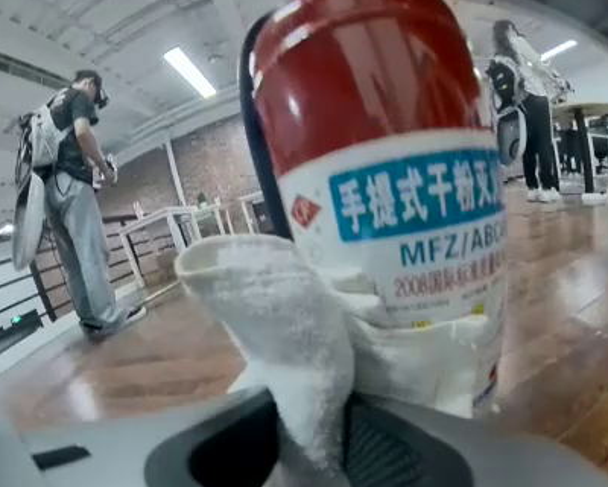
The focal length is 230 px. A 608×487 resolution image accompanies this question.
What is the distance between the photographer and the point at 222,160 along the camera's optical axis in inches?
165.42

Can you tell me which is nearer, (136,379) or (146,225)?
(136,379)

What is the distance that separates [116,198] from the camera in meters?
4.277

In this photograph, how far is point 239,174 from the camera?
4236mm

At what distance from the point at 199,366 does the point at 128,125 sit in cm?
515.6

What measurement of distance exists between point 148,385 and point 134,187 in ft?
16.991

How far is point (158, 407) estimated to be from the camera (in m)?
0.393

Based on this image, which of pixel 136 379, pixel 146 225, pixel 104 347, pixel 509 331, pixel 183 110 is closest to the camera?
pixel 509 331

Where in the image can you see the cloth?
[281, 338]

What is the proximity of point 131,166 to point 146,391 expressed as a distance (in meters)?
5.366

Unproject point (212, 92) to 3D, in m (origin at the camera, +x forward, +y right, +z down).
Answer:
(3.125, -1.406, -2.344)

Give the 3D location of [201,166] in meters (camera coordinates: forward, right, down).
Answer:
(4.223, -1.989, -1.519)

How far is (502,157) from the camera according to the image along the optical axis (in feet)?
4.697

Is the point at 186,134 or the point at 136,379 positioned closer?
the point at 136,379

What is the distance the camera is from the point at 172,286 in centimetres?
190.4

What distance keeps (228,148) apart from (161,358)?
4.267 m

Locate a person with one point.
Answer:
[72, 203]

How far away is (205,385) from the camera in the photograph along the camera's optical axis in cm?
44.8

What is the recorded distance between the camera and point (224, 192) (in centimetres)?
429.0

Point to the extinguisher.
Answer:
[382, 140]
